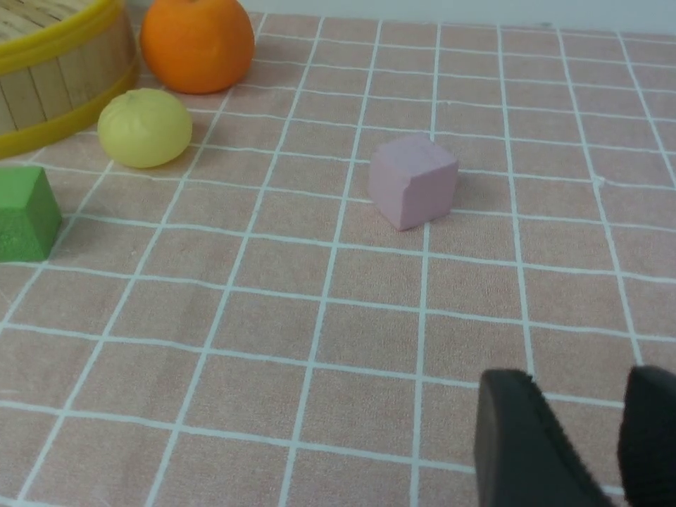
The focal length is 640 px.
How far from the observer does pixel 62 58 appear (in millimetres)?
388

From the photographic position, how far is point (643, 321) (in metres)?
0.317

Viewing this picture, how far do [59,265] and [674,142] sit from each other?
390 millimetres

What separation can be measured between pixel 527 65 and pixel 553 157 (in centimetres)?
12.5

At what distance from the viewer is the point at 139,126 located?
371 millimetres

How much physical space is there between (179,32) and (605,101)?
0.302 meters

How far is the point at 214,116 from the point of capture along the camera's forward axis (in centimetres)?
44.1

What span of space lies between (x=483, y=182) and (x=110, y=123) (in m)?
0.227

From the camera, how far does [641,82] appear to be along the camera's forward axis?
0.493 metres

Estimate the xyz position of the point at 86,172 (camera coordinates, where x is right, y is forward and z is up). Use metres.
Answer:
(-0.156, 0.391, 0.051)

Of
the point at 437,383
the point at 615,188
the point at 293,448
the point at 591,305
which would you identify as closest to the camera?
the point at 437,383

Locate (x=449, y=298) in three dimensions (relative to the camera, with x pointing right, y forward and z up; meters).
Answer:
(0.056, 0.323, -0.022)

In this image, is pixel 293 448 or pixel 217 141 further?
pixel 217 141

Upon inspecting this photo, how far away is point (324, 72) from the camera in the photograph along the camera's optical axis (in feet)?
1.615

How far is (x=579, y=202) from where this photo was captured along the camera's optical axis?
15.09 inches

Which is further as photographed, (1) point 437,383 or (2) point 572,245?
(2) point 572,245

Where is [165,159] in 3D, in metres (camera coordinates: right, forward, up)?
(-0.106, 0.389, 0.058)

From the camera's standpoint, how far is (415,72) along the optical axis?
19.52 inches

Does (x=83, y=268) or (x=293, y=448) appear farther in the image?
(x=83, y=268)

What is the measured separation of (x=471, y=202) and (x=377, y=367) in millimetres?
136

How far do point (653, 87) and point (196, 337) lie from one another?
38.9 centimetres

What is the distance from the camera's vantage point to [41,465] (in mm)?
249

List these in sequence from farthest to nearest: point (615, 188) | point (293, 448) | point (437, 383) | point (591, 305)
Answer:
point (615, 188), point (591, 305), point (293, 448), point (437, 383)
